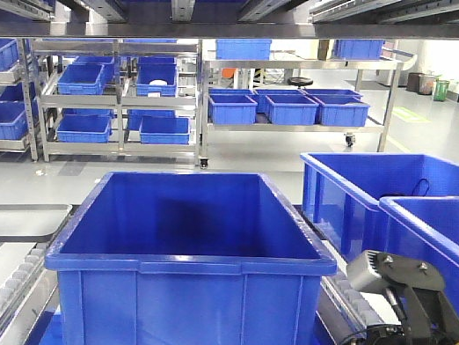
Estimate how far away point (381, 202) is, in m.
0.735
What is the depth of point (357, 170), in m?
1.199
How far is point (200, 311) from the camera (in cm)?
54.9
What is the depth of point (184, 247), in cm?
98.6
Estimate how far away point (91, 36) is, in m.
1.011
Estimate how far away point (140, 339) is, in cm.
56.2
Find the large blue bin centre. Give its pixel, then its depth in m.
(156, 268), 0.510 m
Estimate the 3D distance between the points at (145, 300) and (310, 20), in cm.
80.2
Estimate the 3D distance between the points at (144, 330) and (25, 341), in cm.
18.3
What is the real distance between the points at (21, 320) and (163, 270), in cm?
28.5
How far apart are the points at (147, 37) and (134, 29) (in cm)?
3.5
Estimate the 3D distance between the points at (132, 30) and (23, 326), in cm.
69.9
